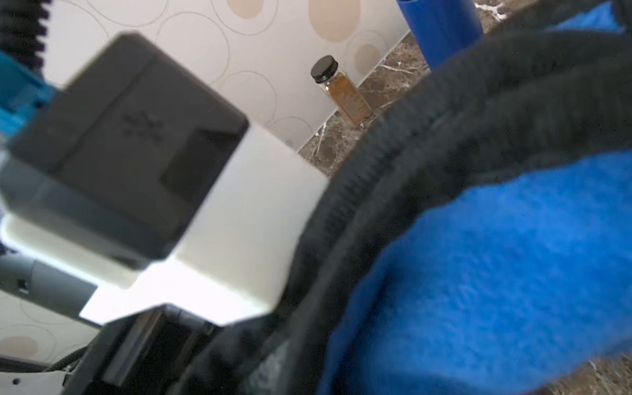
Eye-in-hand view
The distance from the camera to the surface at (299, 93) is 69.1 cm.
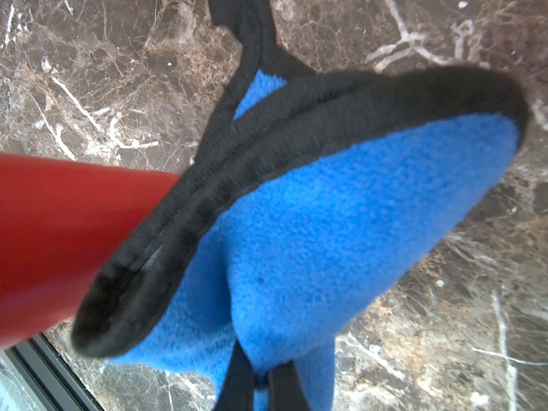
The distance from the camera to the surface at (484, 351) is 14.7 cm.
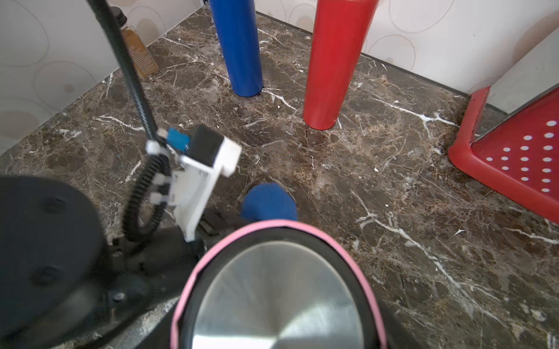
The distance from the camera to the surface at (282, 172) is 32.4 cm.
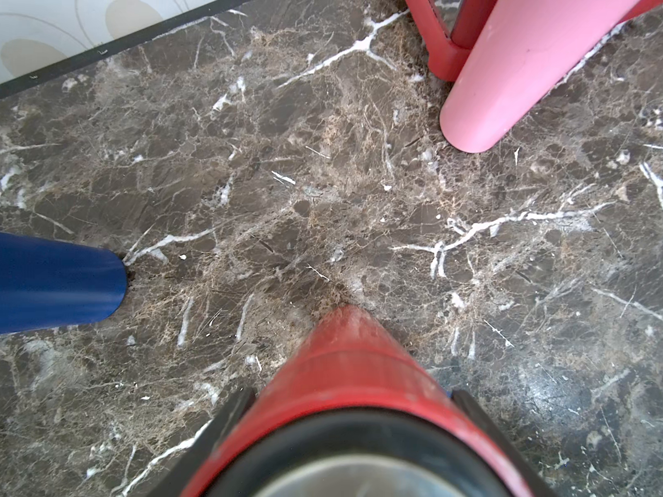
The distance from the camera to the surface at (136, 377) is 26.6 cm.
